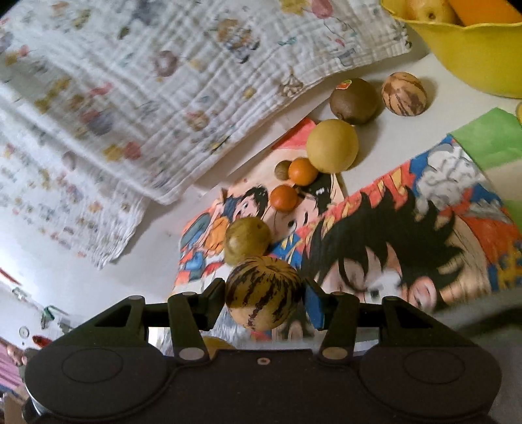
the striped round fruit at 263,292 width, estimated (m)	0.040
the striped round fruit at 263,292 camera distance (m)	0.123
